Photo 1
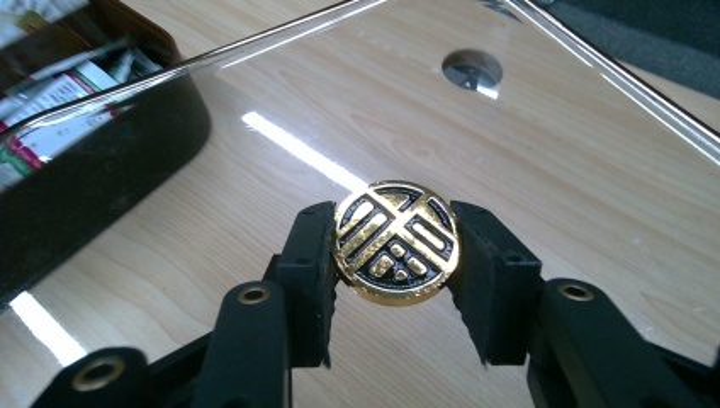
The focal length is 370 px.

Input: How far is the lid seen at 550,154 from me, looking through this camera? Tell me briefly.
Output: The lid seen at 550,154 sits about 26.3 cm away.
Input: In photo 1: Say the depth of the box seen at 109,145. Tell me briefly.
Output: It's 20.5 cm away.
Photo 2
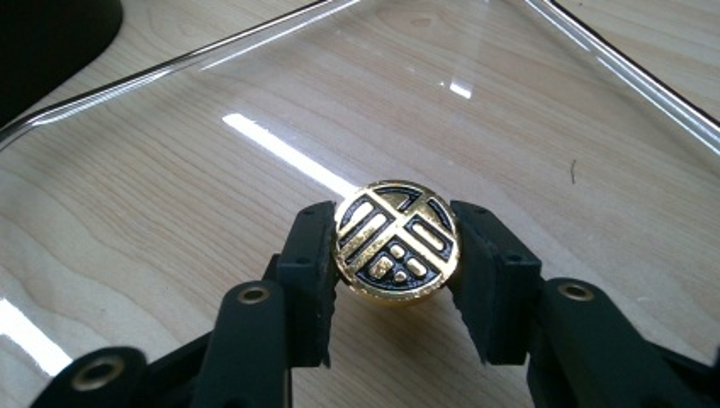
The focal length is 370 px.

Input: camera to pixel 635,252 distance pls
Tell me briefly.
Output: Somewhere near 12.3 cm.
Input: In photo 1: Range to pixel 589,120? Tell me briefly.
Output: 27.9 cm, roughly.
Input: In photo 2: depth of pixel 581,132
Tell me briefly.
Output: Somewhere near 14.6 cm.
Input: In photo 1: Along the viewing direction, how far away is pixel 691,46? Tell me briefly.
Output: Estimated at 123.1 cm.
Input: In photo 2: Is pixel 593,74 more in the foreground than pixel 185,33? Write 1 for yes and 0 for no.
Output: 1
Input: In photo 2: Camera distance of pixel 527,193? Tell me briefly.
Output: 13.6 cm.
